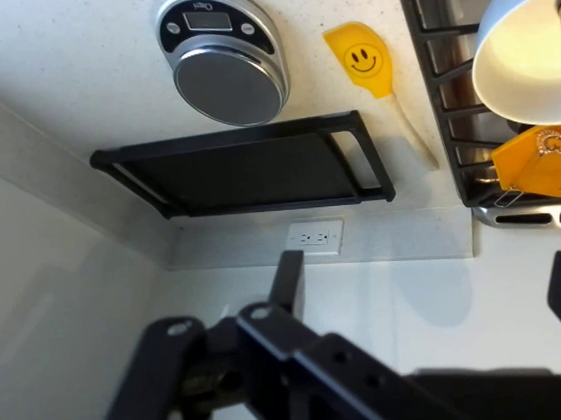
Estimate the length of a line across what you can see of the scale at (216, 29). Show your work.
Actual size: about 12.7 cm
Edges: (172, 70), (280, 42)
Size in the image = sqrt((280 - 172)^2 + (70 - 42)^2) = 112 px
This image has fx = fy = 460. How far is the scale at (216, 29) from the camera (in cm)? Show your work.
Distance from the camera = focal length * actual size / size in the image = 460 * 12.7 / 112 = 52.2 cm
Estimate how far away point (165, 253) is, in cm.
107.6
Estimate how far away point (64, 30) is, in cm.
53.0
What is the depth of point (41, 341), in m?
0.792
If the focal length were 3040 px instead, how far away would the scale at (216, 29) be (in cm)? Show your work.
Distance from the camera = focal length * actual size / size in the image = 3040 * 12.7 / 112 = 344.7 cm
